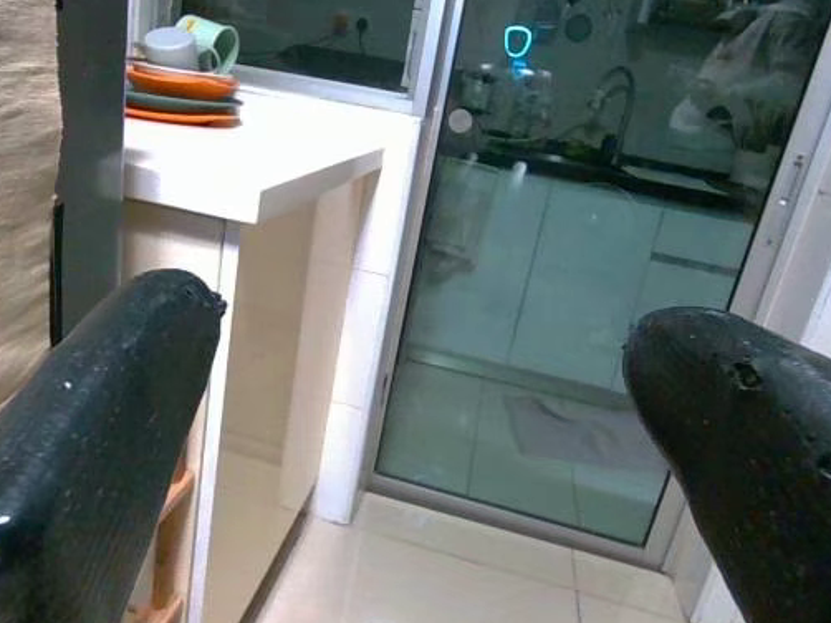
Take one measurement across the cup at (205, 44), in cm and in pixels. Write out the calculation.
Real size ≈ 6.8 cm
Edges: (199, 64), (213, 21)
Apparent size = √((213 − 199)² + (64 − 21)²) = 45 px
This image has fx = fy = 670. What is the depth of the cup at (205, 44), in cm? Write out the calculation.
Distance = focal length × real size ÷ apparent size = 670 × 6.8 ÷ 45 = 101.2 cm
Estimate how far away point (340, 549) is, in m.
1.224
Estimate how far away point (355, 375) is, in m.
1.182
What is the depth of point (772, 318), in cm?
107.3
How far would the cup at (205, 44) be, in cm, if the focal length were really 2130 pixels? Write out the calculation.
Distance = focal length × real size ÷ apparent size = 2130 × 6.8 ÷ 45 = 321.9 cm
